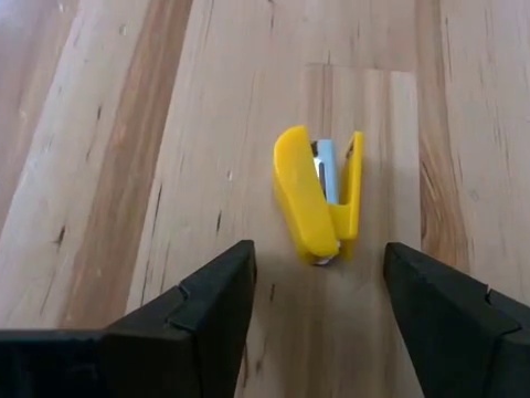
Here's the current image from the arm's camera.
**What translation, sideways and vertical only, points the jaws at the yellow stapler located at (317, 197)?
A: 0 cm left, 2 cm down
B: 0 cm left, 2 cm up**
B: 0 cm left, 2 cm up

